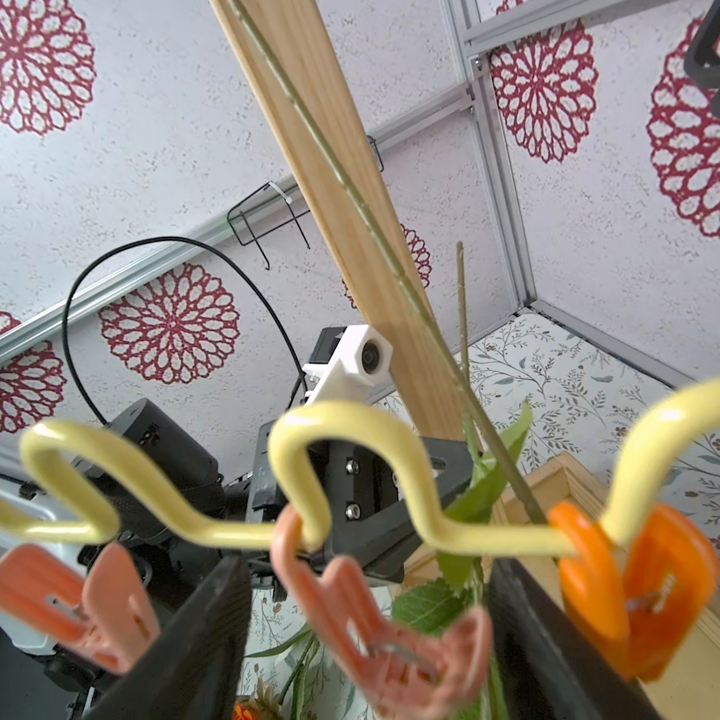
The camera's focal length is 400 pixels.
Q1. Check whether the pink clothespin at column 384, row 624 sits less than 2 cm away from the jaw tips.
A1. Yep

